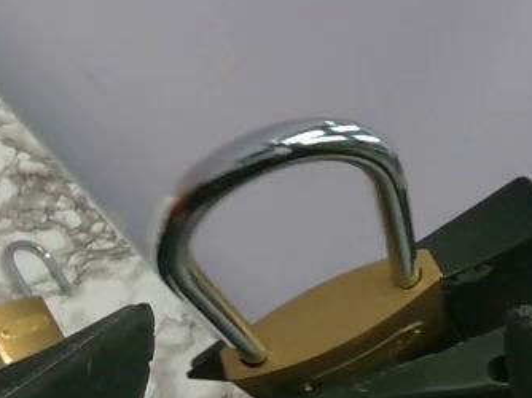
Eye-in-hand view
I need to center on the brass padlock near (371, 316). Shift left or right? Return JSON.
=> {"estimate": "right"}
